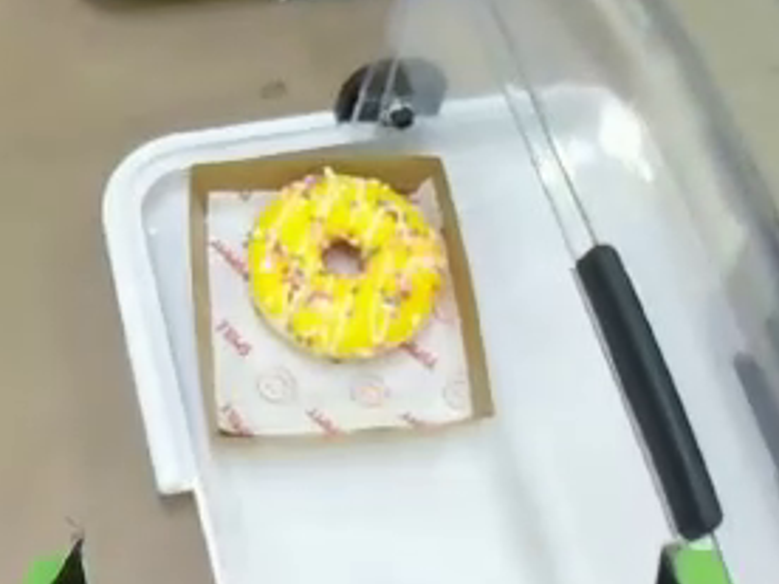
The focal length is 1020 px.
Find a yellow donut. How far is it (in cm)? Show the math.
Position in the image: (345, 317)
Endpoints: (258, 223), (430, 309)
Size in the image = √((430 − 258)² + (309 − 223)²) = 192 px
True size ≈ 9.0 cm
Distance from the camera = focal length × true size / size in the image = 1020 × 9.0 / 192 = 47.8 cm
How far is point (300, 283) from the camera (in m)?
0.47
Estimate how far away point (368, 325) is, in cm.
46.6
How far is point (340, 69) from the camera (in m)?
0.57
